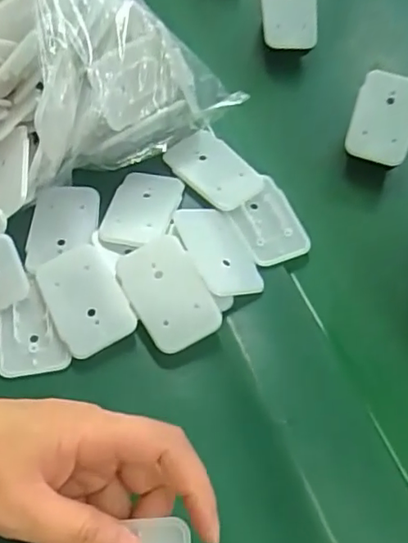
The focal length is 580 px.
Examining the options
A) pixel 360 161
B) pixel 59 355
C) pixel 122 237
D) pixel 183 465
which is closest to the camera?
pixel 183 465

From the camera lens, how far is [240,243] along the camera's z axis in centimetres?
36.9

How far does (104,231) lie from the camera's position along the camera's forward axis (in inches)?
14.52

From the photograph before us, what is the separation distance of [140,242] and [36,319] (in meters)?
0.080

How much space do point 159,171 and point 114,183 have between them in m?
0.032

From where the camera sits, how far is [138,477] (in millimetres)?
255

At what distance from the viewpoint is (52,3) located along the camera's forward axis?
0.353 metres

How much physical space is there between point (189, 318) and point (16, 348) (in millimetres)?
106

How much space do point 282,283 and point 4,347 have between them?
0.175 m

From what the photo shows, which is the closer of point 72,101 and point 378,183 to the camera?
point 72,101

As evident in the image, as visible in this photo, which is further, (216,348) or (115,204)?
(115,204)

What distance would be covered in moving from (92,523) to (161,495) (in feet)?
0.114

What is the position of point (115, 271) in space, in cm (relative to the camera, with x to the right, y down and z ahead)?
(-5.5, 0.0, 35.4)

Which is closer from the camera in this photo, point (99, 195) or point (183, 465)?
point (183, 465)

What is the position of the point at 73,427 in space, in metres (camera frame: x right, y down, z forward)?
(-0.054, 0.064, 0.235)

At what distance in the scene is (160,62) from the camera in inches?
14.22

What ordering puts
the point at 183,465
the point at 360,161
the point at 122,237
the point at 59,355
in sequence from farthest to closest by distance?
the point at 360,161
the point at 122,237
the point at 59,355
the point at 183,465

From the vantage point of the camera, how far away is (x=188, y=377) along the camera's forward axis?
339 mm

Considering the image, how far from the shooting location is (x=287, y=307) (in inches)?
14.30

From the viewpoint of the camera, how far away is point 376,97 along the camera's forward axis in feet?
1.303

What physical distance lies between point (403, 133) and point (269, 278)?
0.446 feet

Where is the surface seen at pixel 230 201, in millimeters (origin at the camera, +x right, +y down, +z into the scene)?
(17, -46, 384)

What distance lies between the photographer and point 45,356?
0.336 m
